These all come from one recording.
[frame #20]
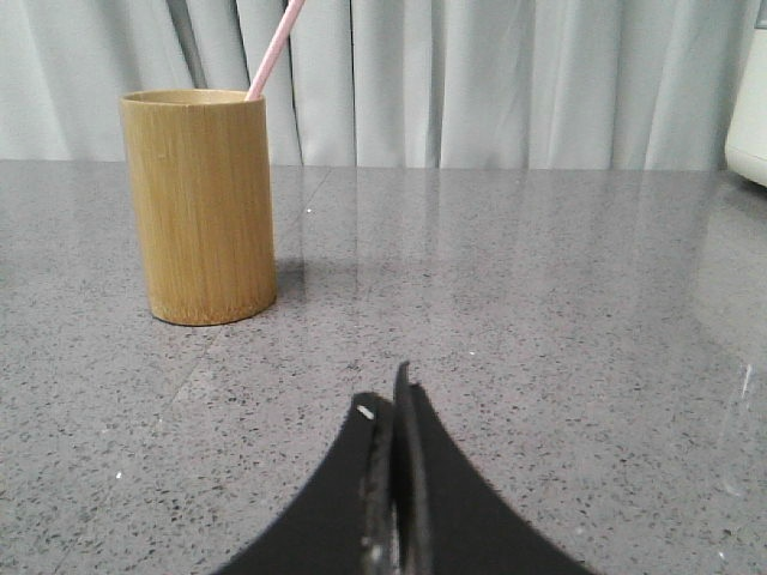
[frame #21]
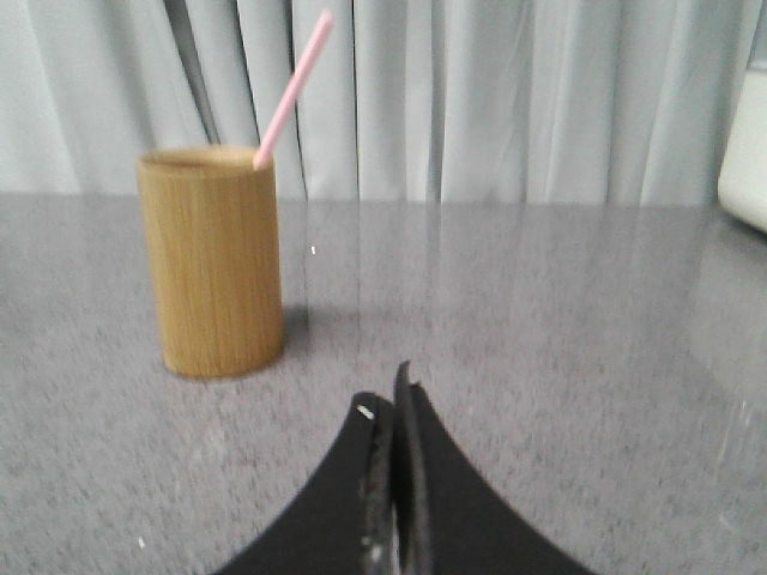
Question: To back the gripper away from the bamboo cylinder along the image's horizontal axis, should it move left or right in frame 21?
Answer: right

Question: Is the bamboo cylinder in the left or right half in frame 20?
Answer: left

